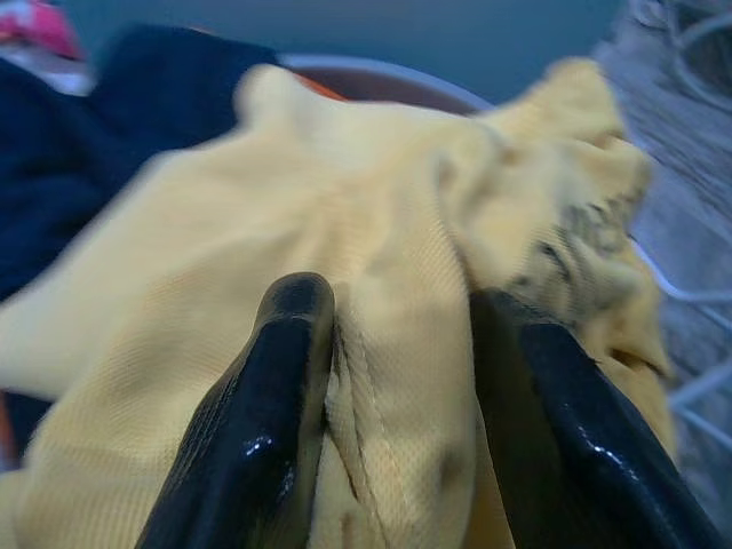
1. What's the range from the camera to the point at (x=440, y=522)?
The point at (x=440, y=522) appears at a camera distance of 2.8 inches.
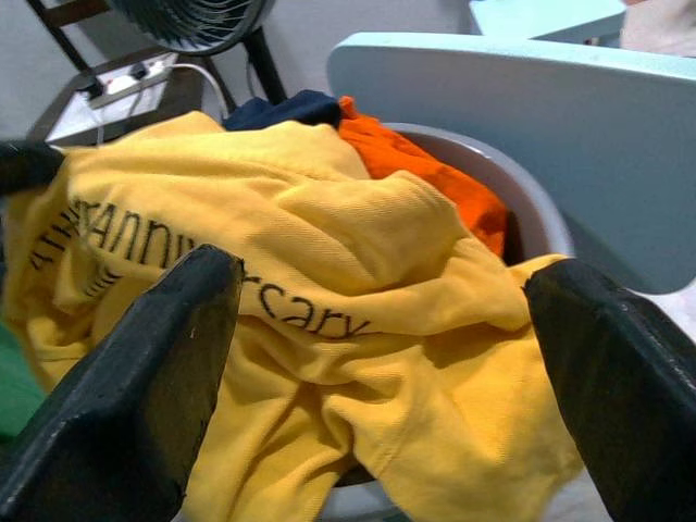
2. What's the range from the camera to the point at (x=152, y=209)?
The point at (x=152, y=209) appears at a camera distance of 9.0 inches.
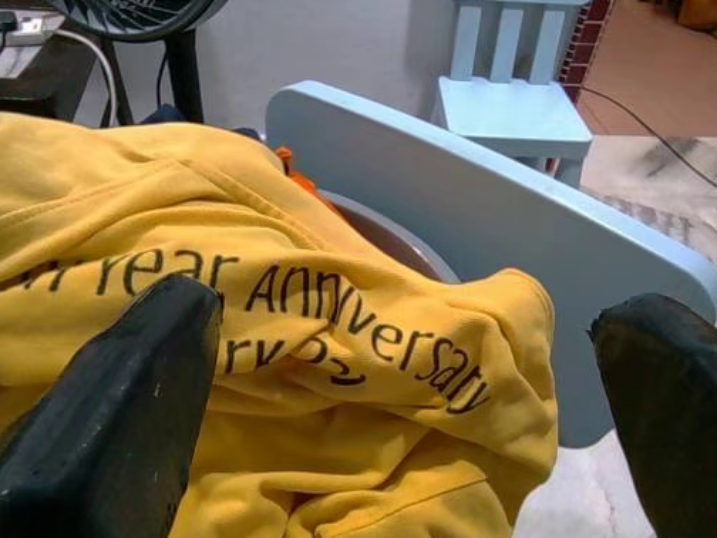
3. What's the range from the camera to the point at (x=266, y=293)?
The point at (x=266, y=293) appears at a camera distance of 10.2 inches.
